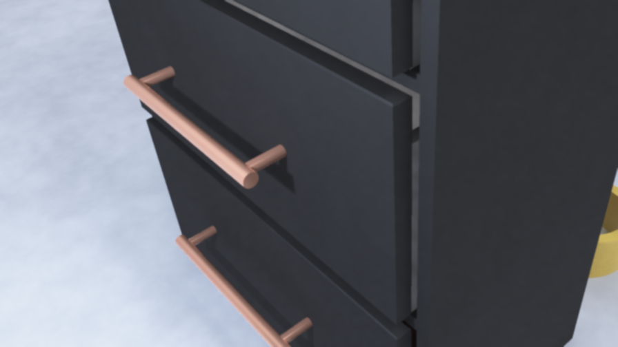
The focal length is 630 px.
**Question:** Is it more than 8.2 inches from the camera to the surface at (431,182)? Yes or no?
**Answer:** Yes

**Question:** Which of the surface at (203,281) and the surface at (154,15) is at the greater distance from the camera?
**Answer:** The surface at (203,281)

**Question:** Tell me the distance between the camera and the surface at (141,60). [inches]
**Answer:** Roughly 20.6 inches

